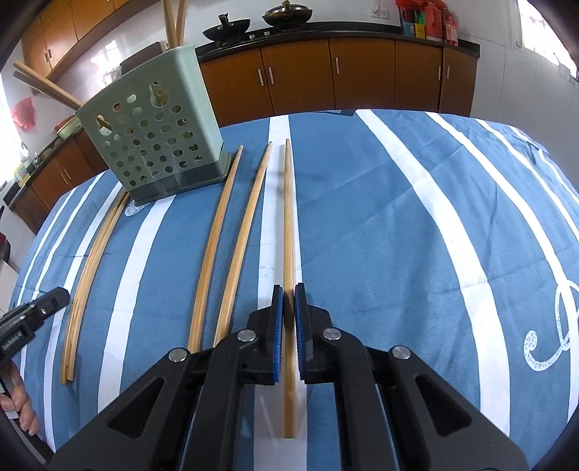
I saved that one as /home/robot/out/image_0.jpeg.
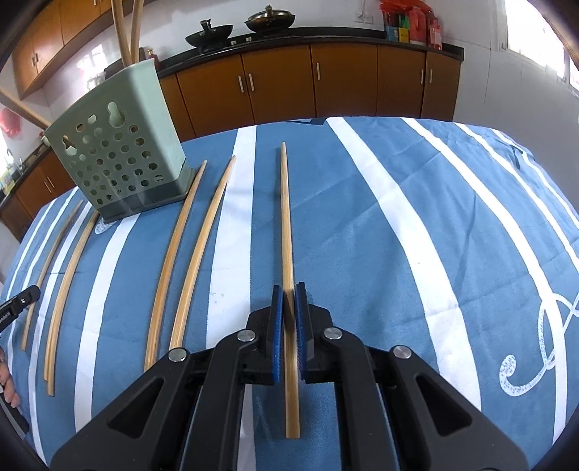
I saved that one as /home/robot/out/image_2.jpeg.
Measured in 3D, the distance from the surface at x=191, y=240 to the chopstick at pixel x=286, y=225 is 7.7cm.
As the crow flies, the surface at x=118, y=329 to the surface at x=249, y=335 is 12.4cm.
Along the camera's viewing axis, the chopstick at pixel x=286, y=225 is 16.2cm out.
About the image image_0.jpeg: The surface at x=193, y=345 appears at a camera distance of 11.2cm.
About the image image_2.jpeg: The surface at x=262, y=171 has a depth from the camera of 21.7cm.
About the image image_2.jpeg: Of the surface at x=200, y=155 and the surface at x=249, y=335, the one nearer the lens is the surface at x=249, y=335.
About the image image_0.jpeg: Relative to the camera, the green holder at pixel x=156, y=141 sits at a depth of 17.0cm.
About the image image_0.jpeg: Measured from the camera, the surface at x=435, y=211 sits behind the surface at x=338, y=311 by 3.2cm.
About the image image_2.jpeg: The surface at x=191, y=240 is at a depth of 16.7cm.
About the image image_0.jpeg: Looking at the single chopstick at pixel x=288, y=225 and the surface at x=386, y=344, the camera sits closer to the surface at x=386, y=344.
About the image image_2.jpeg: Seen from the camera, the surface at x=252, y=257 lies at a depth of 15.1cm.
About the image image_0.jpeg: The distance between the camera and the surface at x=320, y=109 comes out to 120.1cm.
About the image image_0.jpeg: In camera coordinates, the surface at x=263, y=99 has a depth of 112.4cm.
